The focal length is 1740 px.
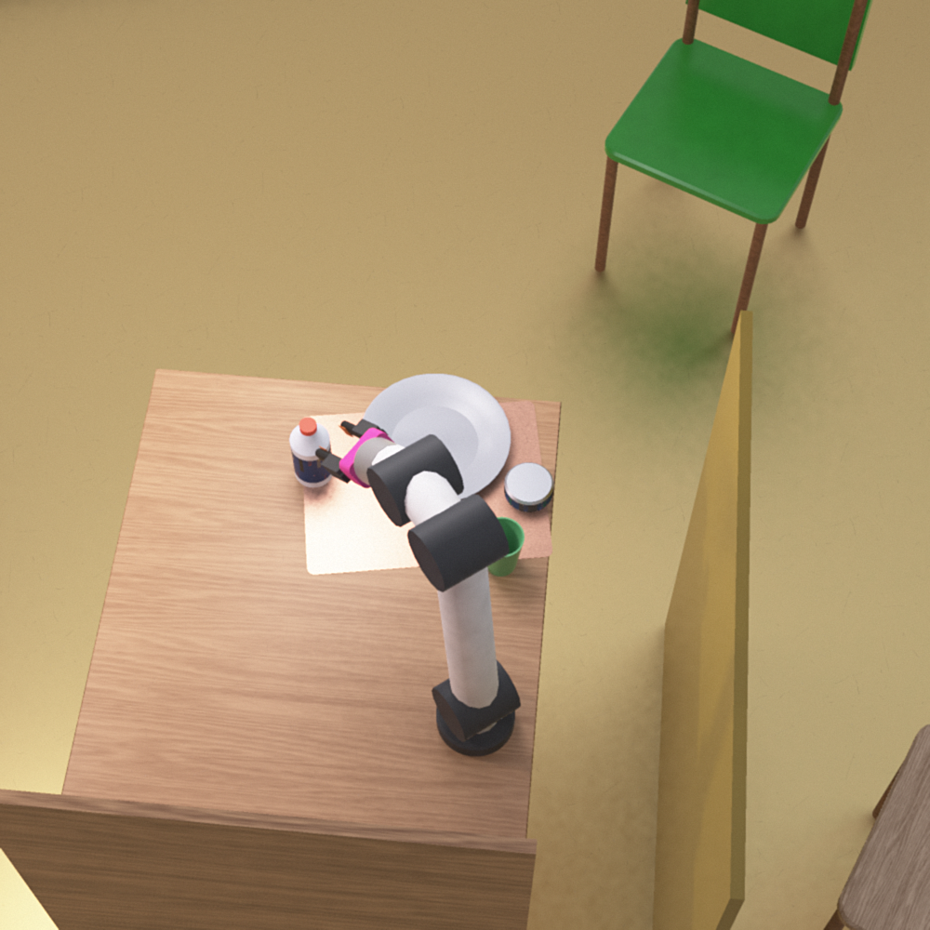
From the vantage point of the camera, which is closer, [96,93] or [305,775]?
[305,775]

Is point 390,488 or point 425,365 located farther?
point 425,365

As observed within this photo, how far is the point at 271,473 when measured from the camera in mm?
3036

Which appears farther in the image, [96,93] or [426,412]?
[96,93]

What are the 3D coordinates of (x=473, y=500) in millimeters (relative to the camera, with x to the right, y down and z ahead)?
(12, 49, 2359)

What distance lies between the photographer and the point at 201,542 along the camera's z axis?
9.731ft

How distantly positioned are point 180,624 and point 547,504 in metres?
0.654

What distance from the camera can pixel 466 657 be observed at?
2.552m

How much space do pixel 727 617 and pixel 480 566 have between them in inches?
19.62

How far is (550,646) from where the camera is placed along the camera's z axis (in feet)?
12.628

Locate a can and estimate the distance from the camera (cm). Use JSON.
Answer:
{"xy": [528, 487], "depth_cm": 298.2}

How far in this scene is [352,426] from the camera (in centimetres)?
268.8

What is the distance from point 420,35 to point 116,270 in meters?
1.103

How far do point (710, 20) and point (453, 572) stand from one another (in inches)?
115.20

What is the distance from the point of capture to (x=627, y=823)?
11.955 ft

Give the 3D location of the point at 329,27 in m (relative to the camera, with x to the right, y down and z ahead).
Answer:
(-0.374, -1.208, 4.795)

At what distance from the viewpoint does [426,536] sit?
7.624ft

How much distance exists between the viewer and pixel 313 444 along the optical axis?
2.922 m
